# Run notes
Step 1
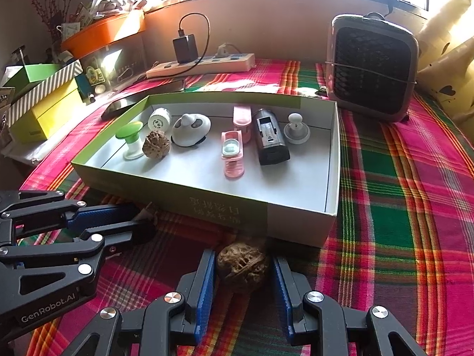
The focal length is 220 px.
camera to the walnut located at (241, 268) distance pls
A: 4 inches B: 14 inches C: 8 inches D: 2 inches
A
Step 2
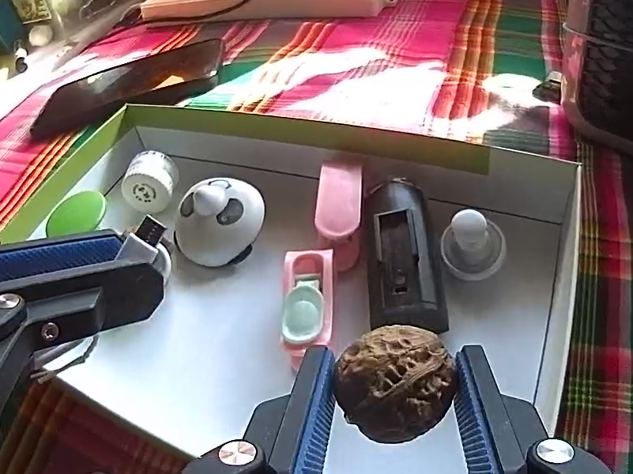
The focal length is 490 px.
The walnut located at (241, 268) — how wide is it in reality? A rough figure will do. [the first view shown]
1 inch
